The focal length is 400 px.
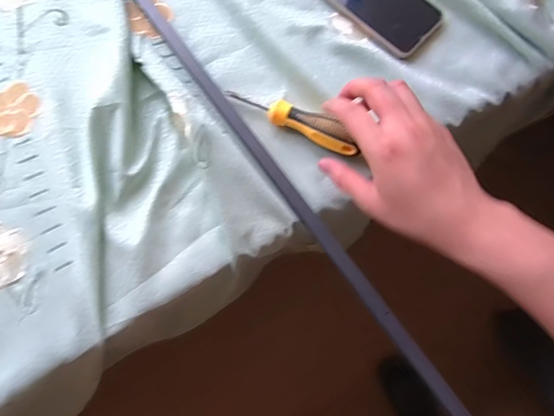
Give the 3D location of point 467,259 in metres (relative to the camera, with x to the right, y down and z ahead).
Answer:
(0.142, 0.037, 0.309)

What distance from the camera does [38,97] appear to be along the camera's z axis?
423 mm

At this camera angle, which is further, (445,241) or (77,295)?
(77,295)

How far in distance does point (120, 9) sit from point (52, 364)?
364 mm

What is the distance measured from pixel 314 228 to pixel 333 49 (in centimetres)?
20.3

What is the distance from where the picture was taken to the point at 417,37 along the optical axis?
43.7 cm

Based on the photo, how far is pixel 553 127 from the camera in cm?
122.0

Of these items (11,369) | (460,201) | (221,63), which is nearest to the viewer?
(460,201)

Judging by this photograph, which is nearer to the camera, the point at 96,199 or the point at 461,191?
the point at 461,191

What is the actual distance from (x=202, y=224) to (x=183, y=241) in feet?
0.08

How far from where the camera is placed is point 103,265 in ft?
1.28

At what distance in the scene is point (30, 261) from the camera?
396 mm

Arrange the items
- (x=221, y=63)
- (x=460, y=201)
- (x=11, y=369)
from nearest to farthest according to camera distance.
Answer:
(x=460, y=201) → (x=11, y=369) → (x=221, y=63)

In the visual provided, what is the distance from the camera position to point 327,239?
0.39 m

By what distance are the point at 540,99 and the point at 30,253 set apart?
600 mm

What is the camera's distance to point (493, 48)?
0.45 m

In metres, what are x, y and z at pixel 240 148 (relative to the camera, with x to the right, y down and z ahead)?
(-0.037, -0.061, 0.403)

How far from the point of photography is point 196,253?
0.40 metres

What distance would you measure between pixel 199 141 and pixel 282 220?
11.3 cm

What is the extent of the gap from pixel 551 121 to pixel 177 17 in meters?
1.21

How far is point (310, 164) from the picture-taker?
419 mm

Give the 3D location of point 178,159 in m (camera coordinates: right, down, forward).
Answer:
(-0.102, -0.050, 0.412)

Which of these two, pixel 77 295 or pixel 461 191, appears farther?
pixel 77 295
